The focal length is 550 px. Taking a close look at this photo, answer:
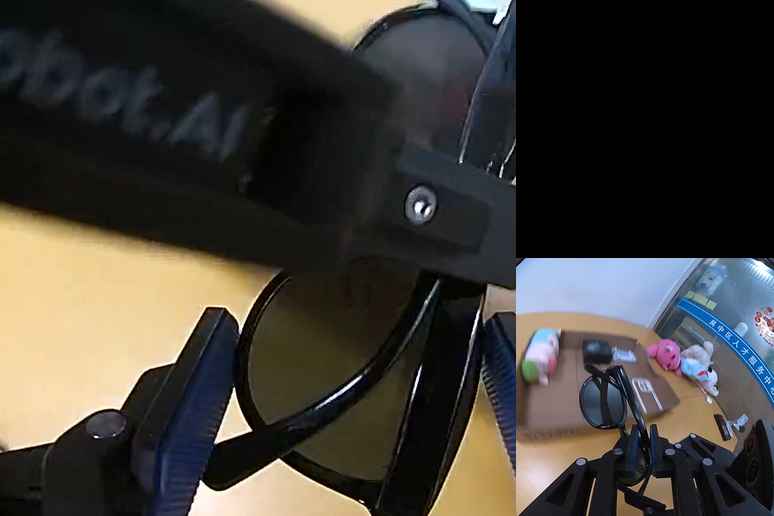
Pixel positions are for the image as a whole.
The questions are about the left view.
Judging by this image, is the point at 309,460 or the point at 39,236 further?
the point at 39,236

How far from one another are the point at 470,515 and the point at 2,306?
30.9cm

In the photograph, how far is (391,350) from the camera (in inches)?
4.43

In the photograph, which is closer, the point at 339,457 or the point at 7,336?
the point at 339,457

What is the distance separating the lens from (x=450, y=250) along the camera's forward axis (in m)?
0.08

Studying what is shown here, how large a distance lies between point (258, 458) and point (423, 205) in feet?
0.22

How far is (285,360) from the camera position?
0.13 metres

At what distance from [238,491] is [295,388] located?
14.9 cm

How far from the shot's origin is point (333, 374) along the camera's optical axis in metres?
0.12

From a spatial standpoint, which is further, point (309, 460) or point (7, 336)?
point (7, 336)

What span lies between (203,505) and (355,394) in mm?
168

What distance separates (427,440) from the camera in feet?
0.36

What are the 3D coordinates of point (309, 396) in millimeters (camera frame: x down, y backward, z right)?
(33, -124, 11)

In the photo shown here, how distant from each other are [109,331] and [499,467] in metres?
0.23

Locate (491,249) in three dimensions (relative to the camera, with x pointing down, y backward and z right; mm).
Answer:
(-1, -87, 40)

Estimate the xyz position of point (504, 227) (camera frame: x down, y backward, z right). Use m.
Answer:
(-0.005, -0.088, 0.043)

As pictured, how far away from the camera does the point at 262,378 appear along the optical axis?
5.11 inches

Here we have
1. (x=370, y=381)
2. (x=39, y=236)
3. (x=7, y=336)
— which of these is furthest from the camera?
(x=39, y=236)

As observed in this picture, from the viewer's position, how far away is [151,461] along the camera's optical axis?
0.260ft

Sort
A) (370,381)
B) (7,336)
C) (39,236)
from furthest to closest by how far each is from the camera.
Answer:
1. (39,236)
2. (7,336)
3. (370,381)

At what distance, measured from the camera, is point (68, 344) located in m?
0.32

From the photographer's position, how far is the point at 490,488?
22.9 cm

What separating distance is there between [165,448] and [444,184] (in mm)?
60
